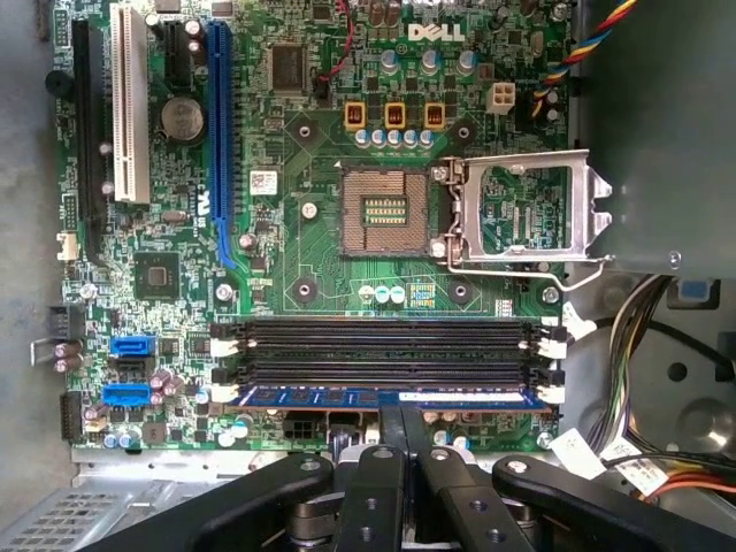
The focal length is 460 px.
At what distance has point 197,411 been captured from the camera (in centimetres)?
22.4

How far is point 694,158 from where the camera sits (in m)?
0.142

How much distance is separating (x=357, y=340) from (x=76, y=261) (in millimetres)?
143

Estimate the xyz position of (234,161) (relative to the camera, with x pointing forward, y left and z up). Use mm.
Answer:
(216, 64, 57)

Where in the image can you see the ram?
(391, 398)

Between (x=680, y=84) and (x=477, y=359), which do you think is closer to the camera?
(x=680, y=84)

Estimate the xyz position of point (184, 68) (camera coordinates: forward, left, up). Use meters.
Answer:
(0.209, 0.086, 0.099)

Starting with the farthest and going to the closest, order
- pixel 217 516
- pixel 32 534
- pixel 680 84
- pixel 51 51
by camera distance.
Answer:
1. pixel 51 51
2. pixel 32 534
3. pixel 680 84
4. pixel 217 516

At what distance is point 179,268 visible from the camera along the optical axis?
0.220 meters

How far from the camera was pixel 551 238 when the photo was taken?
0.217m

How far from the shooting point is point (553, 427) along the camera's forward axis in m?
0.224

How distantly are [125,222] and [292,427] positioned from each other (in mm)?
125

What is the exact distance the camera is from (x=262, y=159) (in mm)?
216

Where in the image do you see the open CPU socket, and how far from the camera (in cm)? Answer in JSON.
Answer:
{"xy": [390, 212], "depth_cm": 21.6}

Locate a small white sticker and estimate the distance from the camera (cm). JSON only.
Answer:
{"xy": [262, 179], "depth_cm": 21.6}

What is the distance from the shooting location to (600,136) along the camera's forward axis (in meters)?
0.200

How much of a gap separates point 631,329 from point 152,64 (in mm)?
259

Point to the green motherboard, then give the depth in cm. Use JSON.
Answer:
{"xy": [312, 265], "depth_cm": 21.9}

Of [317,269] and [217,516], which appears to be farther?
[317,269]

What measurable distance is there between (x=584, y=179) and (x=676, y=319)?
0.320 ft

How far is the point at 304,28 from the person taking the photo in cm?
21.2
